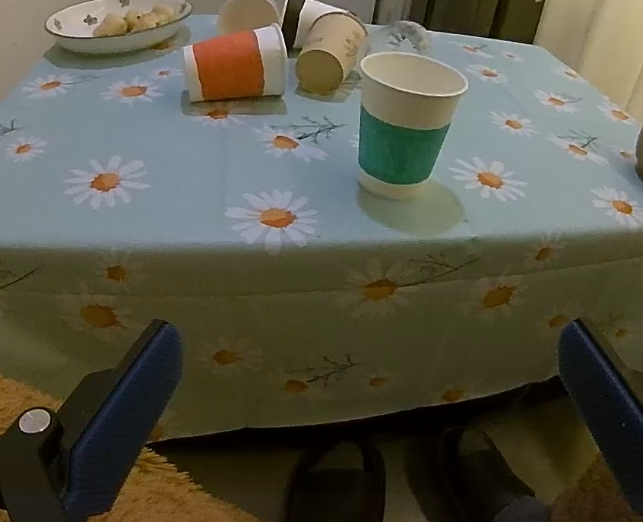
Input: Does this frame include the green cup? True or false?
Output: true
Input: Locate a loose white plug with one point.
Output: not visible
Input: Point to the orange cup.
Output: [235, 62]
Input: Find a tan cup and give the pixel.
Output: [329, 50]
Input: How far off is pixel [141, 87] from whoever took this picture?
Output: about 0.431 meters
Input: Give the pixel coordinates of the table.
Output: [14, 217]
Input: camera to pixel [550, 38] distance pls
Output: about 1.247 meters
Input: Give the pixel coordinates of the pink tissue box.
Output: not in frame
